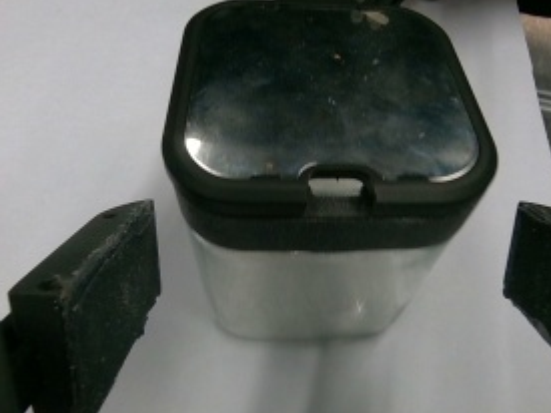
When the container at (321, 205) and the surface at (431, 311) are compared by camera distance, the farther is the surface at (431, 311).
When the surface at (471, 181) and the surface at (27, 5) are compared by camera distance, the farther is the surface at (27, 5).
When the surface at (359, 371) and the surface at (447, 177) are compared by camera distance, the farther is the surface at (359, 371).
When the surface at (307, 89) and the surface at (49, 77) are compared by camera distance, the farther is the surface at (49, 77).
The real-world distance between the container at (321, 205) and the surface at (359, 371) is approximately 8.6 centimeters.
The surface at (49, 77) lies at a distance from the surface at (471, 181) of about 22.7 centimeters.
